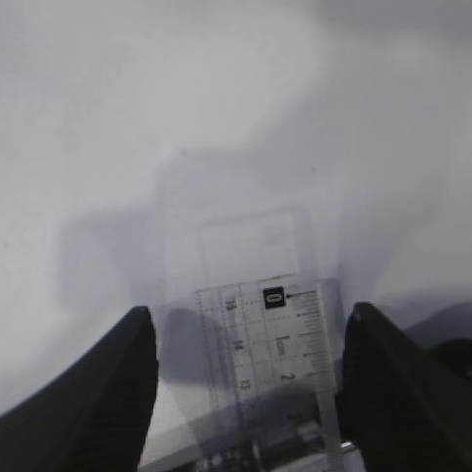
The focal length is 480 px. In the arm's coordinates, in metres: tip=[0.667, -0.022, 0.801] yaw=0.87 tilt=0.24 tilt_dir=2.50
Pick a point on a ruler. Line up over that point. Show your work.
Ruler: at (269, 344)
Where the gripper would land: (246, 306)
Offset right in the picture ≈ 0.006 m
Offset up in the picture ≈ -0.010 m
Picture right, in the arm's axes = (cos(yaw), sin(yaw)) = (cos(0.87), sin(0.87)) = (0.645, 0.764)
Picture up, in the arm's axes = (-sin(yaw), cos(yaw)) = (-0.764, 0.645)
Move = offset right × picture right + offset up × picture up = 0.006 × (0.645, 0.764) + (-0.010) × (-0.764, 0.645) = (0.012, -0.002) m
New position = tip + move = (0.667, -0.022) + (0.012, -0.002) = (0.679, -0.024) m
Distance to move = √(0.012² + (-0.002)²) = 0.012 m
Lined up before the move (within 0.02 m)? 0.012 < 0.02, so yes
